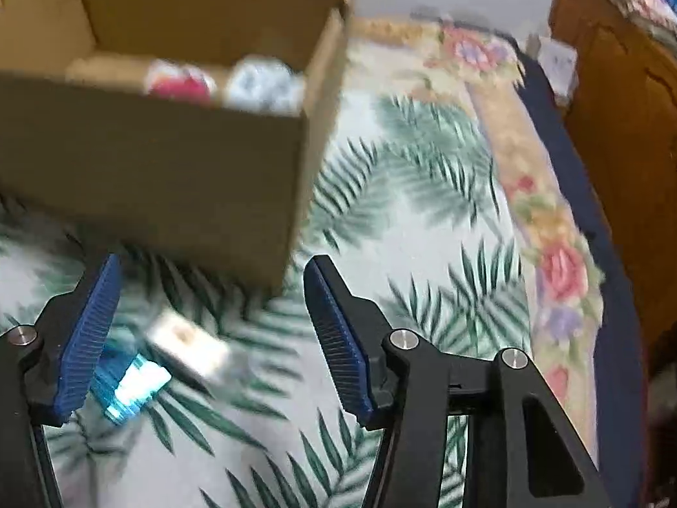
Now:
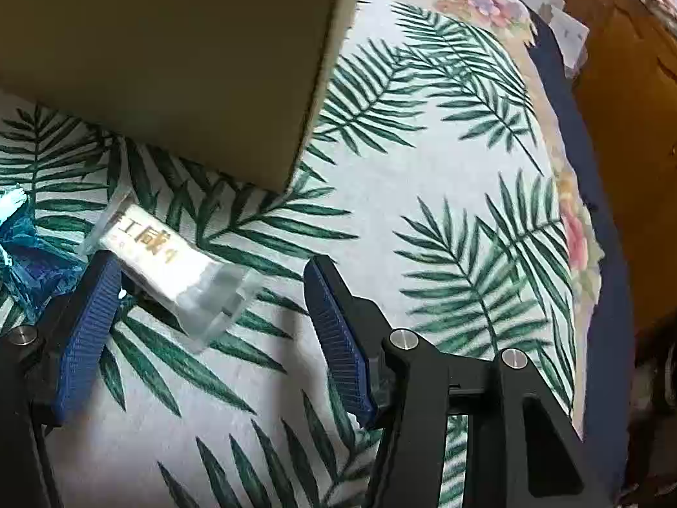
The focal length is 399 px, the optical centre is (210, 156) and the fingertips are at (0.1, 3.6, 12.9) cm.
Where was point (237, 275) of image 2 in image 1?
[248, 353]
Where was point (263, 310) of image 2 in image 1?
[269, 376]
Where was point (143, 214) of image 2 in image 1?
[175, 315]
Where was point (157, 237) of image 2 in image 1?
[187, 330]
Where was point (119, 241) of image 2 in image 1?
[160, 337]
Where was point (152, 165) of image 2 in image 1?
[178, 275]
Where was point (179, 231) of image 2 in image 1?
[203, 326]
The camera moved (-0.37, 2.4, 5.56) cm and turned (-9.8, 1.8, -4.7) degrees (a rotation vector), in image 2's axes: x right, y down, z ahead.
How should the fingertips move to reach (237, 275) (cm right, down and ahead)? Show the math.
Same point in image 1: (248, 353)
Lens distortion: too large to triangulate
Depth ≈ 13.8 cm
Right of the camera ≈ 1.0 cm
Down from the camera ≈ 4.3 cm
From the fingertips = (right, down, depth) - fingertips = (1.0, 4.3, 13.8) - (0.1, 3.6, 12.9) = (0.9, 0.7, 0.9) cm
Is that point where the fingertips would close? maybe
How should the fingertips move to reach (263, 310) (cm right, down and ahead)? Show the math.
Same point in image 1: (269, 376)
Lens distortion: too large to triangulate
Depth ≈ 13.6 cm
Right of the camera ≈ 2.0 cm
Down from the camera ≈ 5.6 cm
From the fingertips = (right, down, depth) - fingertips = (2.0, 5.6, 13.6) - (0.1, 3.6, 12.9) = (1.9, 2.0, 0.7) cm
Is that point where the fingertips would close? no
